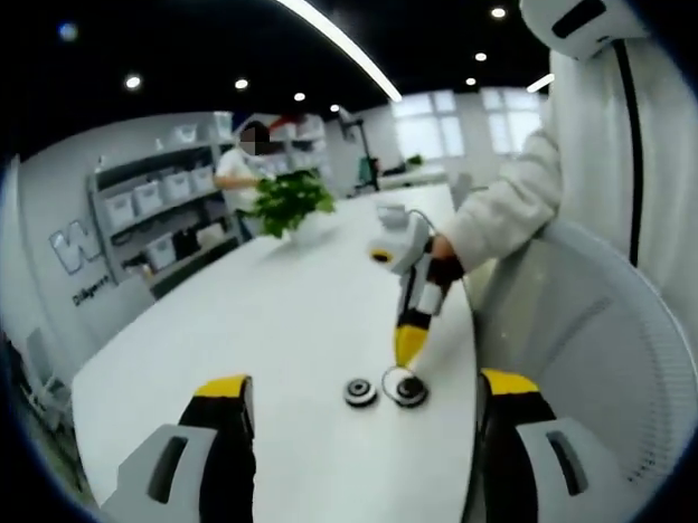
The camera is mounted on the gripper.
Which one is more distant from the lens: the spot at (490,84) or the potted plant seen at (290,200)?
The spot at (490,84).

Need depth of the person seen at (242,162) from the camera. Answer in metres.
1.489 metres.

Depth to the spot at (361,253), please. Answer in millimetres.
749 millimetres.

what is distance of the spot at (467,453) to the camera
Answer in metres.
0.162 metres.

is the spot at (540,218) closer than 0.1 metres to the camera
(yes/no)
No.

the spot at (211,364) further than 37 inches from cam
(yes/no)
No.

